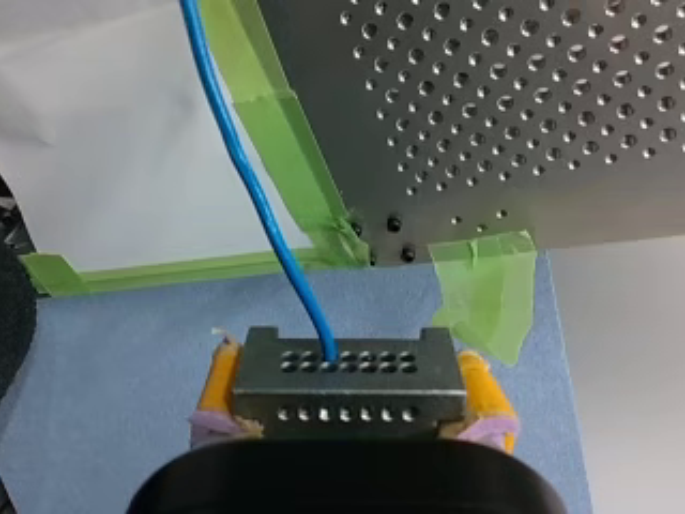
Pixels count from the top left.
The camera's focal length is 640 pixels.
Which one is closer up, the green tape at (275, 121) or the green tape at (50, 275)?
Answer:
The green tape at (275, 121).
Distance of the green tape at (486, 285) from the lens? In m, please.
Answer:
Around 0.461 m.
